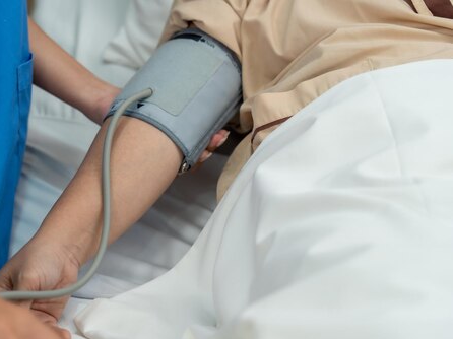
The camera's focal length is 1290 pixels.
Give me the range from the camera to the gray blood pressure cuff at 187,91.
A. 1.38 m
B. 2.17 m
A.
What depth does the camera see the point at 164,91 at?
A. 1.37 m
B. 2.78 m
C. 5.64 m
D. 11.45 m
A.
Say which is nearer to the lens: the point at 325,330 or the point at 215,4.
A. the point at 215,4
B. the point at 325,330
B.
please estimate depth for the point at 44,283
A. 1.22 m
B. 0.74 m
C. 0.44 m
A.
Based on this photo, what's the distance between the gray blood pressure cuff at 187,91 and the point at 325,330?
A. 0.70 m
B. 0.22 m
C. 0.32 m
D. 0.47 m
D.
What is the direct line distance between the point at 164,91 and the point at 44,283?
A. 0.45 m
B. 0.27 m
B.
